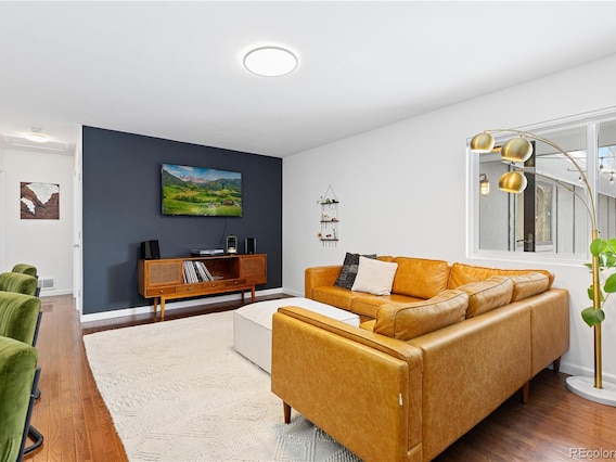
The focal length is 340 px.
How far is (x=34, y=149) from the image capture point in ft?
17.5

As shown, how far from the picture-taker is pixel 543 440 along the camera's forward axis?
6.35 feet

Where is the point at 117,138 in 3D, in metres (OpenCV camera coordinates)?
(-2.47, -1.20, 4.34)

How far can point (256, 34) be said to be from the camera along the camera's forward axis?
222 centimetres

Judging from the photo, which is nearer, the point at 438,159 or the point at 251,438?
the point at 251,438

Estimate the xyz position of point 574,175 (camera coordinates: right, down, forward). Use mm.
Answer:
(2265, -477, 3033)

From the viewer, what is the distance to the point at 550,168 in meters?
3.21

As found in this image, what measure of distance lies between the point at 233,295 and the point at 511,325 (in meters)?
4.22

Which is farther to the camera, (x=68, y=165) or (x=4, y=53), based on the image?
(x=68, y=165)

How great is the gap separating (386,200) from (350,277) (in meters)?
1.09

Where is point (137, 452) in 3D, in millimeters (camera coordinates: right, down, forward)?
(-881, 1141, 1725)

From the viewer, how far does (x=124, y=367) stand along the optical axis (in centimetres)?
276

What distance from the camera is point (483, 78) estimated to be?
296cm

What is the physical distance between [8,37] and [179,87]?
118 centimetres

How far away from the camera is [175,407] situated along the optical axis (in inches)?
85.4

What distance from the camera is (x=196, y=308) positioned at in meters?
4.82

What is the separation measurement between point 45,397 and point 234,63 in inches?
108

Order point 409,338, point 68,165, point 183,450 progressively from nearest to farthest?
1. point 409,338
2. point 183,450
3. point 68,165

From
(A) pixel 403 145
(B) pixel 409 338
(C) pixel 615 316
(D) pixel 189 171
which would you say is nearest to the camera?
(B) pixel 409 338

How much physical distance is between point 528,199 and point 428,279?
118cm

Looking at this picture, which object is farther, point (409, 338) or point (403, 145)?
point (403, 145)

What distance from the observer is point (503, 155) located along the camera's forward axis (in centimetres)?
245

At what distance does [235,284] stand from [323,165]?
2.22 metres
